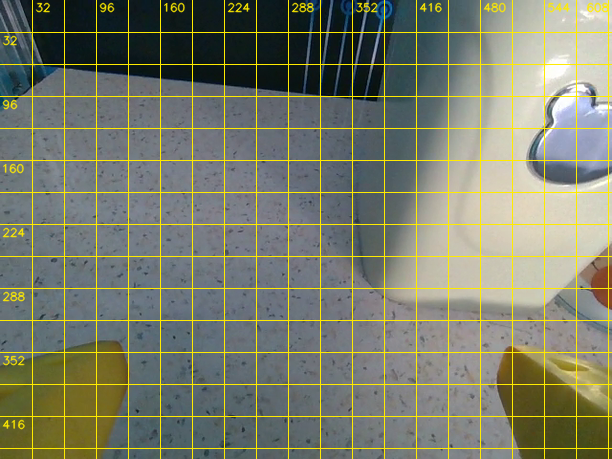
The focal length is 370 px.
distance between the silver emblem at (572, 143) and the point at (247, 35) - 357 mm
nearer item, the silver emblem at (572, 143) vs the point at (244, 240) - The silver emblem at (572, 143)
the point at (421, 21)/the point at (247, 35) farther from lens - The point at (247, 35)
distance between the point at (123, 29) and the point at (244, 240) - 312 mm
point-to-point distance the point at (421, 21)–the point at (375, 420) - 174 mm
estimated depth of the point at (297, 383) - 179 mm
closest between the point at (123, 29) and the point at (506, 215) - The point at (506, 215)
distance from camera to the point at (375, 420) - 170 mm
